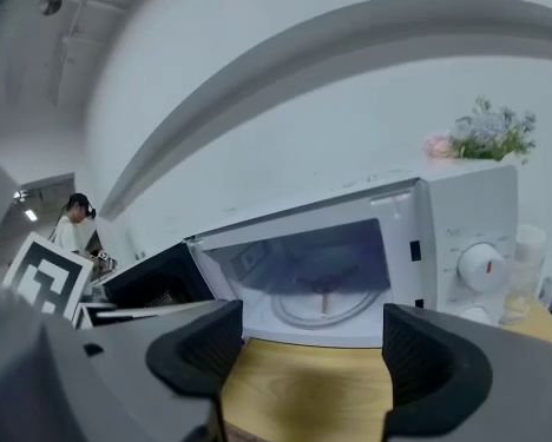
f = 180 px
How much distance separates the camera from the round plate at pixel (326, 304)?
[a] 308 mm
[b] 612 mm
[a]
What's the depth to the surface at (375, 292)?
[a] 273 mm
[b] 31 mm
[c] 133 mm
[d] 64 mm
[a]
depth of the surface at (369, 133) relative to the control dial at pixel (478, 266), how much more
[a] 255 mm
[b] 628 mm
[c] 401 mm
[c]
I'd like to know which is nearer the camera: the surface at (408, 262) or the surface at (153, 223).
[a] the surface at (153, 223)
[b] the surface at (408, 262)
[b]
